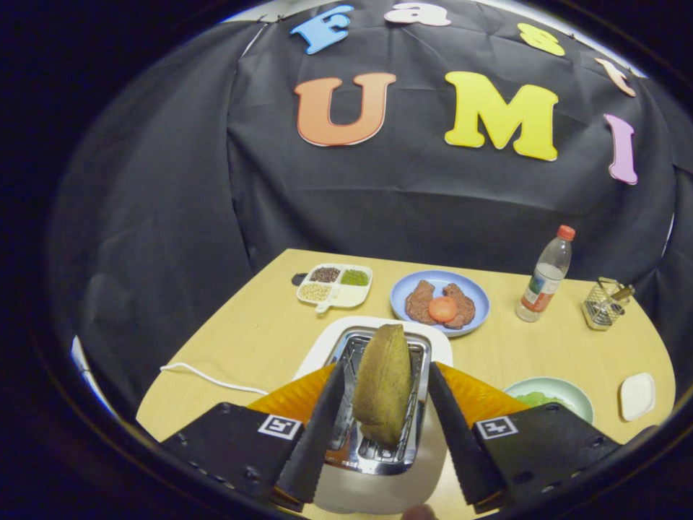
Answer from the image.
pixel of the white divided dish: (337, 286)
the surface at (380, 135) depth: 601 mm
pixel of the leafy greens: (540, 399)
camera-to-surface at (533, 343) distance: 307 mm
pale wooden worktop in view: YES
